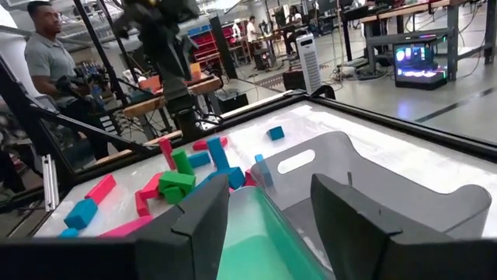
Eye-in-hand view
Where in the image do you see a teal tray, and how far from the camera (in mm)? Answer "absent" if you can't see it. (256, 225), 318 millimetres
